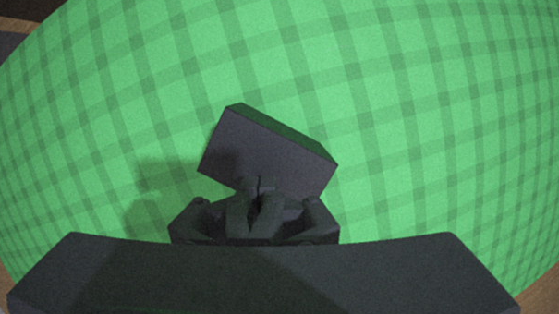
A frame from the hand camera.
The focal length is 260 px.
[request] what is distance of the box near column 265, row 153 to the camera
Measure in centimeters.
[reply] 13.8 cm.
[request] The box near column 265, row 153 to the spot at pixel column 197, row 174, how far? Measure in centimeters.
[reply] 9.6 cm.
[request] What's the distance from my viewpoint to the spot at pixel column 397, row 143? Measure in centimeters.
[reply] 20.4 cm.
[request] From where this photo was taken, how far away is the spot at pixel column 72, row 118? Measure in centimeters.
[reply] 19.4 cm.
[request] Depth to the spot at pixel column 197, row 174, please. Measure in centimeters.
[reply] 20.9 cm.
[request] I'd like the distance from the camera to the spot at pixel column 466, row 107. Measure in centimeters.
[reply] 19.6 cm.
